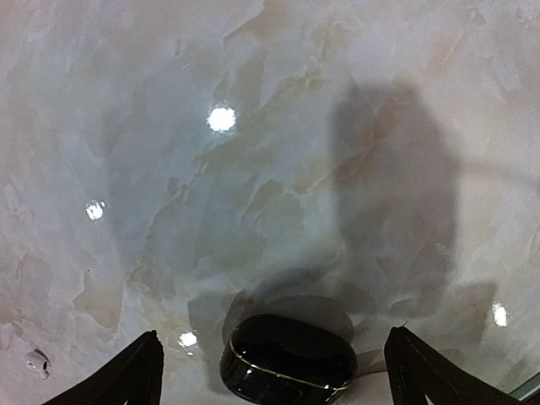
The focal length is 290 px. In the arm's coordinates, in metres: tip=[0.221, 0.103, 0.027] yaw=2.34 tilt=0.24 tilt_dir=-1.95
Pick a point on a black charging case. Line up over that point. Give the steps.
Black charging case: pixel (288, 359)
Going straight down, the gripper lands at: (274, 348)
Gap right in the image ≈ 0.006 m
Gap up in the image ≈ -0.004 m
Image right, in the arm's axes = (cos(yaw), sin(yaw)) = (cos(2.34), sin(2.34)) = (-0.696, 0.718)
Image up, in the arm's axes = (-sin(yaw), cos(yaw)) = (-0.718, -0.696)
Move = gap right × image right + gap up × image up = 0.006 × (-0.696, 0.718) + (-0.004) × (-0.718, -0.696) = (-0.001, 0.007) m
New position = tip + move = (0.221, 0.103) + (-0.001, 0.007) = (0.220, 0.110) m
Distance to move = √((-0.001)² + 0.007²) = 0.007 m
Lined up to begin with (within 0.02 m)? 0.007 < 0.02, so yes
